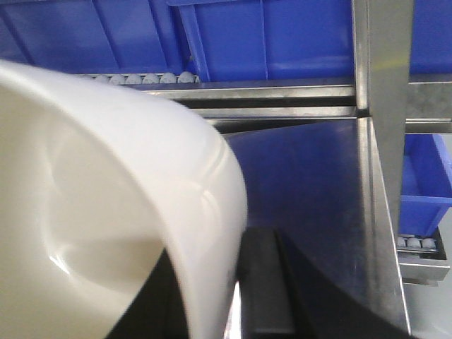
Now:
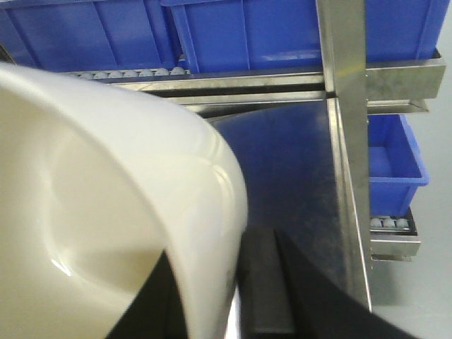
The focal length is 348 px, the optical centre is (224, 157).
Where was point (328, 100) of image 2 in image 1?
[360, 120]
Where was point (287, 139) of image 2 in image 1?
[312, 166]
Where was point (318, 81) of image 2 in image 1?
[348, 94]
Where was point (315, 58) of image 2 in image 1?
[345, 68]
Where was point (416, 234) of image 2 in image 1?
[444, 257]
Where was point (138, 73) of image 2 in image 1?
[142, 77]
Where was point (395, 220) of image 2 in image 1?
[421, 240]
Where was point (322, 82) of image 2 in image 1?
[353, 96]
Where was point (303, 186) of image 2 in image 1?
[332, 233]
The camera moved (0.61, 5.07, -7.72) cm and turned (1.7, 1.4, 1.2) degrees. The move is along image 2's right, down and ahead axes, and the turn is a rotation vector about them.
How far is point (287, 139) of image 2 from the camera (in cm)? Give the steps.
In image 1: (312, 166)
Lens distortion: small
Corrected for the turn = (312, 166) rotated by (-1.7, -1.4, -1.2) degrees = (303, 175)
Disparity in y = 175 - 139 = 36 px
Pixels from centre = 175 - 157 = 18 px
Depth = (focal length · move down - pixels from centre · move ahead) / disparity = (348 · 5.07 - 18 · (-7.72)) / 36 = (1764.36 - (-138.96)) / 36 = 1903.32 / 36 = 52.9 cm
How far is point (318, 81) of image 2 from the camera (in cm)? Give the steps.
In image 1: (348, 94)
Lens distortion: small
Corrected for the turn = (348, 94) rotated by (-1.7, -1.4, -1.2) degrees = (337, 103)
Disparity in y = 103 - 81 = 22 px
Pixels from centre = 103 - 157 = -54 px
Depth = (focal length · move down - pixels from centre · move ahead) / disparity = (348 · 5.07 - (-54) · (-7.72)) / 22 = (1764.36 - 416.88) / 22 = 1347.48 / 22 = 61.2 cm
